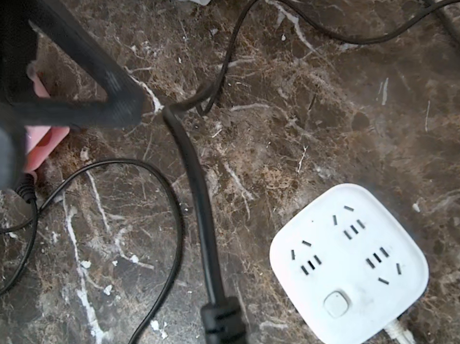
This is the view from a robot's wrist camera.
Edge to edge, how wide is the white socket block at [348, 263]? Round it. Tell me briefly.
The breadth of the white socket block at [348, 263] is about 4 inches.

